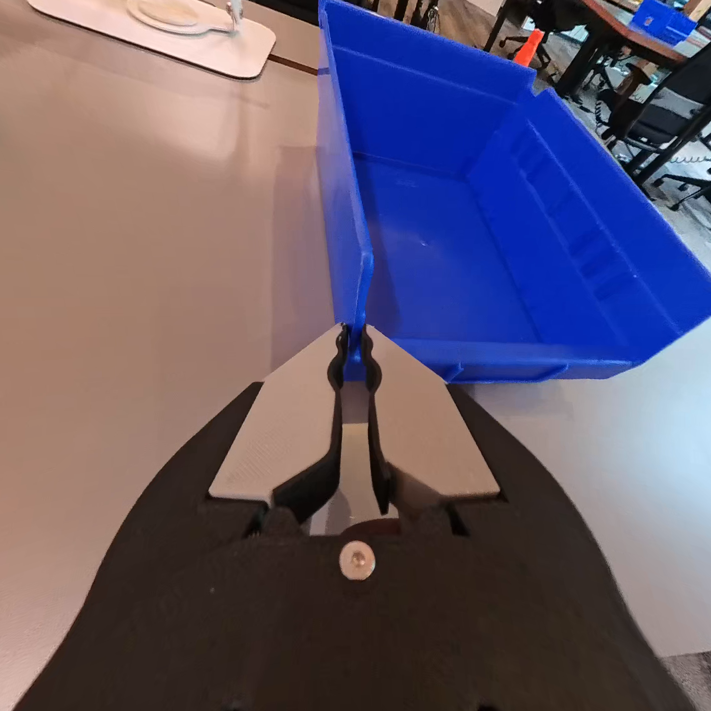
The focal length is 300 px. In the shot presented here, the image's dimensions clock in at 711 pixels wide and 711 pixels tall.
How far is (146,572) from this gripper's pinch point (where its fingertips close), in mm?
119

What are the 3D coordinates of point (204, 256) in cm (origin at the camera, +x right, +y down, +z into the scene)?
(-10.8, -7.1, 21.4)

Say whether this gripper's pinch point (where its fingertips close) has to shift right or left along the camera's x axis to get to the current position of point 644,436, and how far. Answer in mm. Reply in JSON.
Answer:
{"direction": "right", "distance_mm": 232}

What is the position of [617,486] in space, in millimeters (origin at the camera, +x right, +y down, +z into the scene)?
(184, 92, 210)

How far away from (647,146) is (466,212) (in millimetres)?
3018

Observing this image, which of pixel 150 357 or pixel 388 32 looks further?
pixel 388 32

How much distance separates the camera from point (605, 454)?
0.723 feet

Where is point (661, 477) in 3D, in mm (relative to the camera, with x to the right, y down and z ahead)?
(229, 91, 223)

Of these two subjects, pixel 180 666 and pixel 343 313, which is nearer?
pixel 180 666

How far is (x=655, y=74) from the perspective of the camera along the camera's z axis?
82.87 inches

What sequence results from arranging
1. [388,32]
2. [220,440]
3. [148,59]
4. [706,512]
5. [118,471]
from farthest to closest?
[148,59]
[388,32]
[706,512]
[118,471]
[220,440]

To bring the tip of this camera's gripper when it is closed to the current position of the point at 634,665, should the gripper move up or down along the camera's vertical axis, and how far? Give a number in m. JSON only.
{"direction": "down", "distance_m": 0.058}

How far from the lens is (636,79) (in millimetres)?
1934

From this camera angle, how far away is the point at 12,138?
21.8 centimetres

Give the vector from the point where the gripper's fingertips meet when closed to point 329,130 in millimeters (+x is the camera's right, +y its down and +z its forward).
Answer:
(-16, -129, 38)

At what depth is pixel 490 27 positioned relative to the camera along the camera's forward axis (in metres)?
4.228

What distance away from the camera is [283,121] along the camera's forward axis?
322mm

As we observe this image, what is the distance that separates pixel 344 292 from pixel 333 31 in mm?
248

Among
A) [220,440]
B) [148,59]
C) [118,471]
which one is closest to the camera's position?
[220,440]

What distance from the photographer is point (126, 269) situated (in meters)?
0.193

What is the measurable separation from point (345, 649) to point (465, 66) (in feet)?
1.292

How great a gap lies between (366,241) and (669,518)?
282mm

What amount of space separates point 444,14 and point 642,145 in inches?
137.81

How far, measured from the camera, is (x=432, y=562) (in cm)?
5.0

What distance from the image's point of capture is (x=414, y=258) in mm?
265

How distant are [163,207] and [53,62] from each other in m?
0.205

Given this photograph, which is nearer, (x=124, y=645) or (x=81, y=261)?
(x=124, y=645)
